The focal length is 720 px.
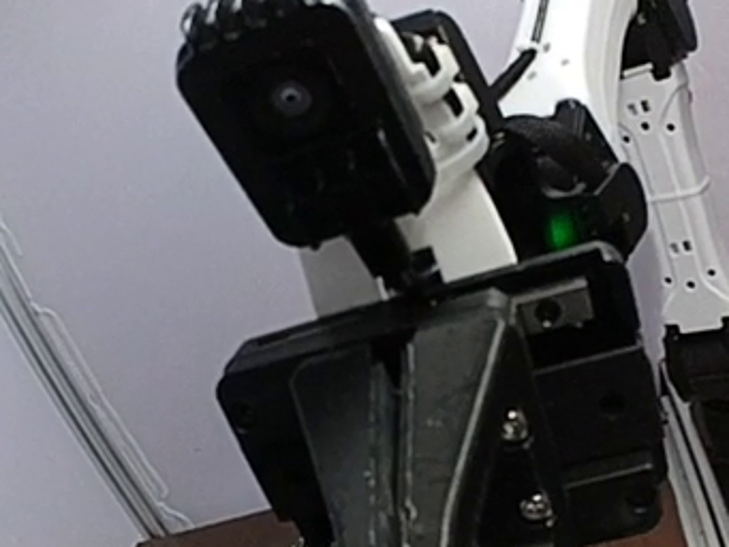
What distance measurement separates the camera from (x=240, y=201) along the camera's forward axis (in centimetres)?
80.1

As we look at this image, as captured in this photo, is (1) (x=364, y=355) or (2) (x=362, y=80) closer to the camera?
(2) (x=362, y=80)

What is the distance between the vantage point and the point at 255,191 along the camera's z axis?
0.452ft

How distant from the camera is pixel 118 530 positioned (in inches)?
36.21

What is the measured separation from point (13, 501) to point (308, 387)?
79.9 centimetres

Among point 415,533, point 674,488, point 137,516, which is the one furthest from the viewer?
point 137,516

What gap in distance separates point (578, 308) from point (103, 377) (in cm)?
87.9

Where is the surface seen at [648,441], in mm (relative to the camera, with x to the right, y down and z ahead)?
(66, 38, 154)

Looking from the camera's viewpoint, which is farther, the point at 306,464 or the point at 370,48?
the point at 306,464

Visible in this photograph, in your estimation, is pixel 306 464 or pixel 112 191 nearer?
pixel 306 464

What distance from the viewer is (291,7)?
0.374 feet

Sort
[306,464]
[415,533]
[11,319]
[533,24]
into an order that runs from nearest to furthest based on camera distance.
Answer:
1. [415,533]
2. [306,464]
3. [533,24]
4. [11,319]

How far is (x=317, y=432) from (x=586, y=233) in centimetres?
15.7

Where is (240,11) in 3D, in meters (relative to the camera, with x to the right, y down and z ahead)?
(-0.021, -0.045, 0.116)

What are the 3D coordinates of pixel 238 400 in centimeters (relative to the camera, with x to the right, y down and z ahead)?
(-2.9, 2.9, 16.1)

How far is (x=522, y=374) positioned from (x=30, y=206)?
2.833 feet

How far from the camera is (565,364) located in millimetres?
153

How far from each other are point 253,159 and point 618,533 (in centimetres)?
11.8

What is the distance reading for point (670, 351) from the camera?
0.512 metres

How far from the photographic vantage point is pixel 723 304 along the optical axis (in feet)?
1.557

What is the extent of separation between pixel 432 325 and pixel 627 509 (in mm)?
66

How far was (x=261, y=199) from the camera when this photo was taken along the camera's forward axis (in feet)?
0.456

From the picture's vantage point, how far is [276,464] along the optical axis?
6.51 inches
